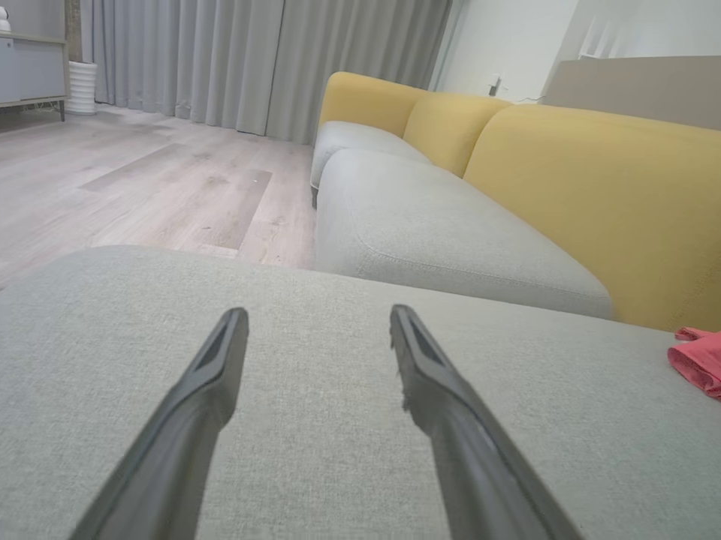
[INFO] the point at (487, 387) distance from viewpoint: 1 ft.
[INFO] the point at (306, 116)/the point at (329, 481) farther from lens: The point at (306, 116).
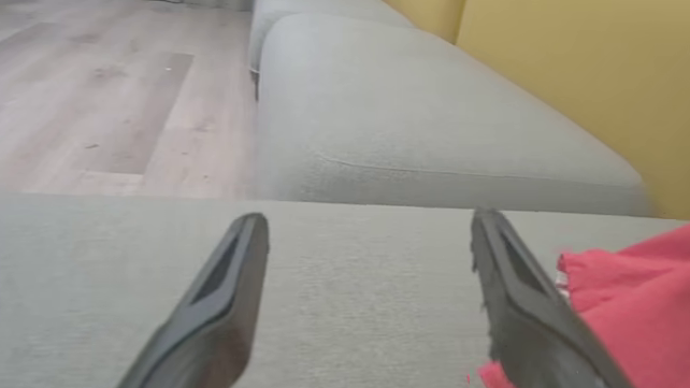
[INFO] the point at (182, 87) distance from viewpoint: 6 ft.
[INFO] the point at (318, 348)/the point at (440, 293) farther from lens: The point at (440, 293).
